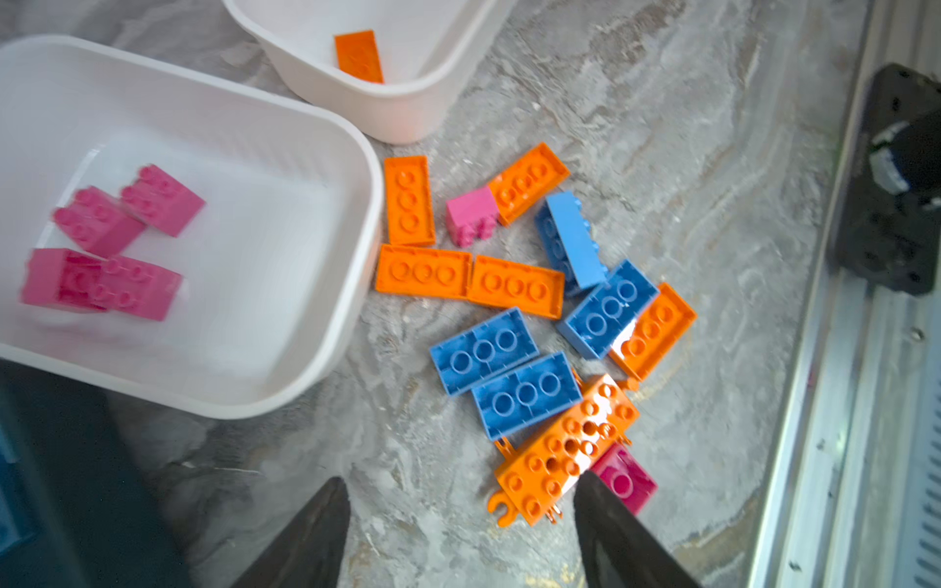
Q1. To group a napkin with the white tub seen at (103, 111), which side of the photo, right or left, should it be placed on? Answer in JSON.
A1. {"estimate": "left"}

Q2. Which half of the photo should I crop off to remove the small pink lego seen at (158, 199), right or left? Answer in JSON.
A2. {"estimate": "left"}

